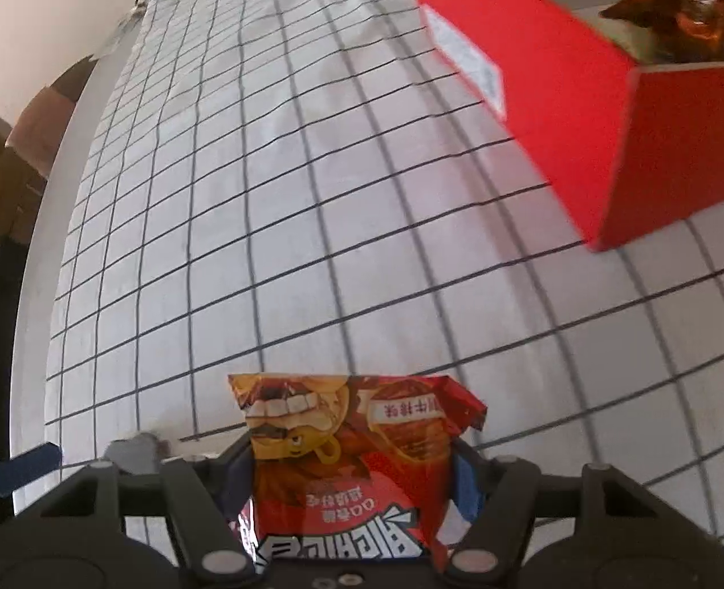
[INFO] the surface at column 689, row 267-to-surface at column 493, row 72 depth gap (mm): 40
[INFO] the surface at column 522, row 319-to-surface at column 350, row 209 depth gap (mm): 57
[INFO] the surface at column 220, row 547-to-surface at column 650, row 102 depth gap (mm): 42
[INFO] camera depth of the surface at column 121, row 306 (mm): 275
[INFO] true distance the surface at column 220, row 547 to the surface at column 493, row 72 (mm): 237
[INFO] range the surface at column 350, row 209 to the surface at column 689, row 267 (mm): 184
